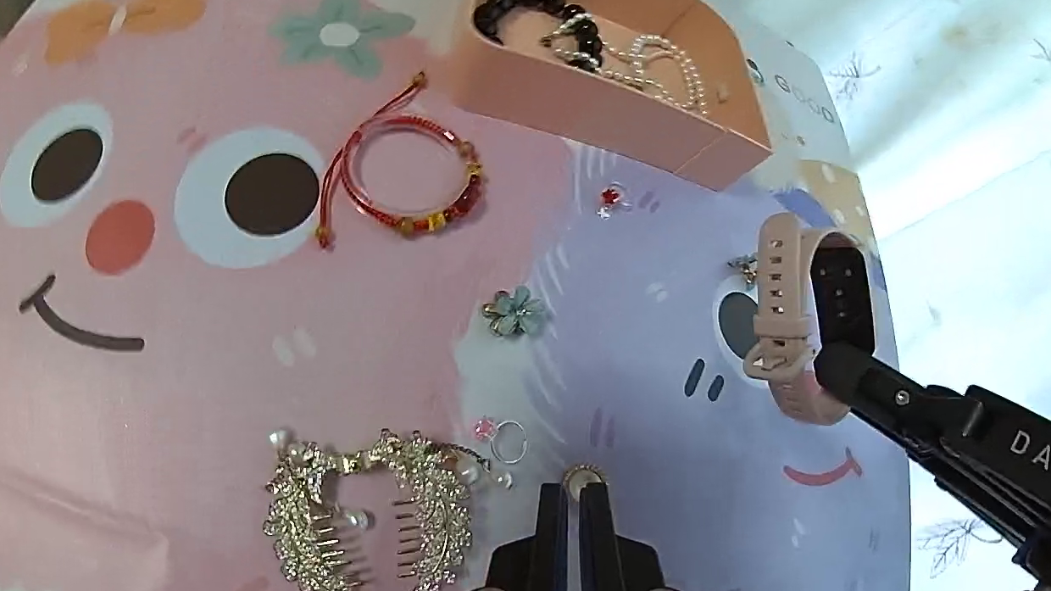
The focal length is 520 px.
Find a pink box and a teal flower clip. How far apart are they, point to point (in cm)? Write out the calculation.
Pink box: pixel (519, 81), depth ≈ 21.4 cm
Teal flower clip: pixel (514, 315), depth ≈ 21.3 cm
Offset in the image plane ≈ 11.0 cm
Depth offset = 21.4 − 21.3 = 0.1 cm
Total distance = √(offset in the image plane² + depth offset²) = √(11.0² + 0.1²) = 11.0 cm
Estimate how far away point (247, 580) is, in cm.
14.8
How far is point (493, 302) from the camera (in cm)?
21.4
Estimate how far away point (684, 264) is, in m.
0.269
